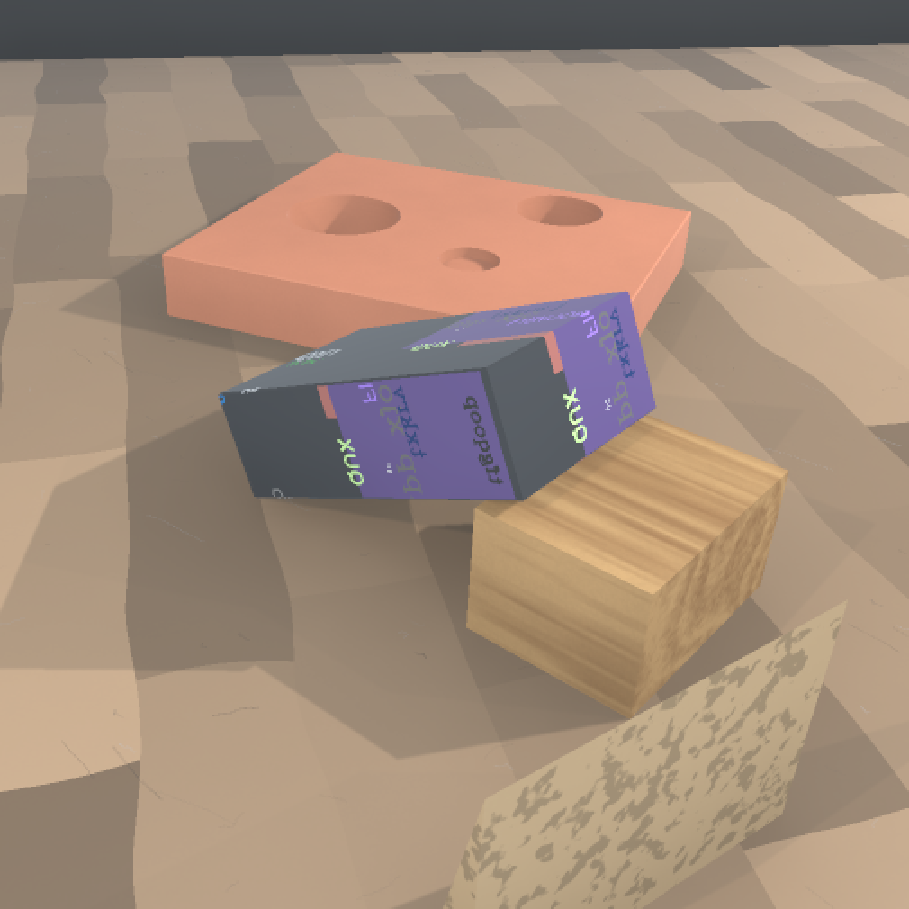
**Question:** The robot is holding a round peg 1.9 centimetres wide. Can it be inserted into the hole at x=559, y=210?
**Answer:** Yep.

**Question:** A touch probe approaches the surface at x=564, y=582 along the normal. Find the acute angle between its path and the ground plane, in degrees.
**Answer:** 0

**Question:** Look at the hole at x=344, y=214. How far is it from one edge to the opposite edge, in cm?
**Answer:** 4.1

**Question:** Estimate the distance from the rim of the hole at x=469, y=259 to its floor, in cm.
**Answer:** 0.4

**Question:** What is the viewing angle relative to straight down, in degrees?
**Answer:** 58

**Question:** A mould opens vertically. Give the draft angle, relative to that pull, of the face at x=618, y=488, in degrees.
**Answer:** 90

